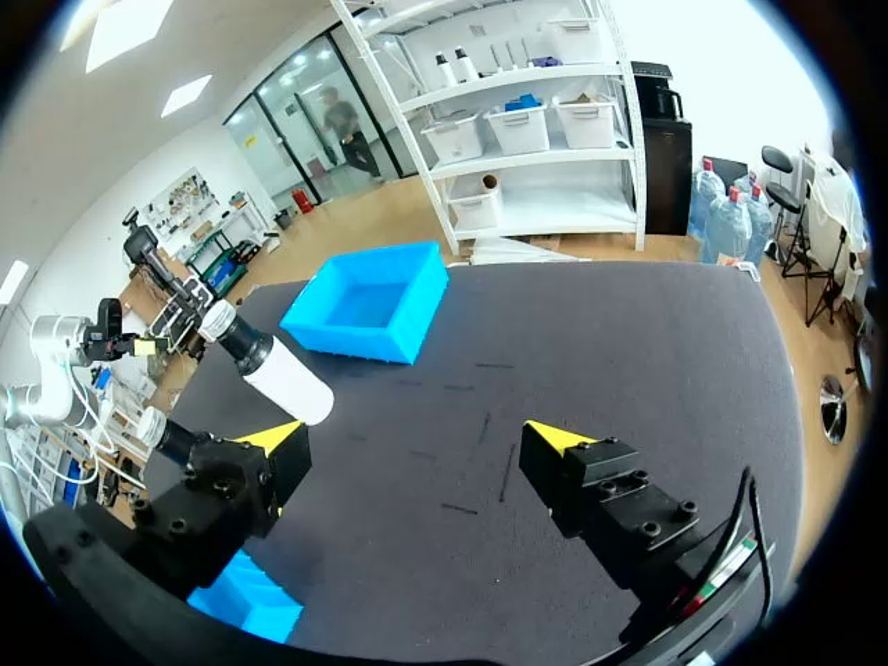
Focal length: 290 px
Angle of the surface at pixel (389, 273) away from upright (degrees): 7
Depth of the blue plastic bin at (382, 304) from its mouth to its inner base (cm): 6.8
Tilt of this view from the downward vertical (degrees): 44
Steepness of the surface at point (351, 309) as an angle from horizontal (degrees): 3
